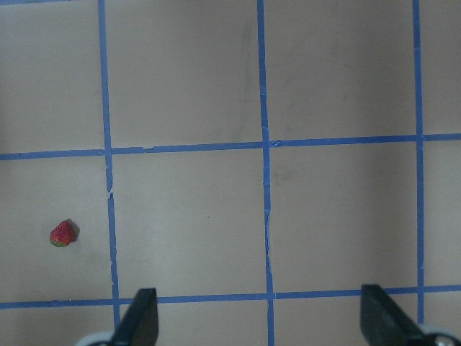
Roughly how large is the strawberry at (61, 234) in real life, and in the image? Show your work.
True span ≈ 3.1 cm
Edges: (56, 226), (68, 244)
Span in pixels = √((68 - 56)² + (244 - 226)²) = 22 px
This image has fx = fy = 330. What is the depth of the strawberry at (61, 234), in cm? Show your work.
Depth = focal length × true span / span in pixels = 330 × 3.1 / 22 = 46.5 cm
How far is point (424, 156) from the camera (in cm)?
51.5
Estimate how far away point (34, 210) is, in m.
0.52
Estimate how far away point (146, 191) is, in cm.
52.1
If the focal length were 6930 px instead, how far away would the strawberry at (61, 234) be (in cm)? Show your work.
Depth = focal length × true span / span in pixels = 6930 × 3.1 / 22 = 976.5 cm
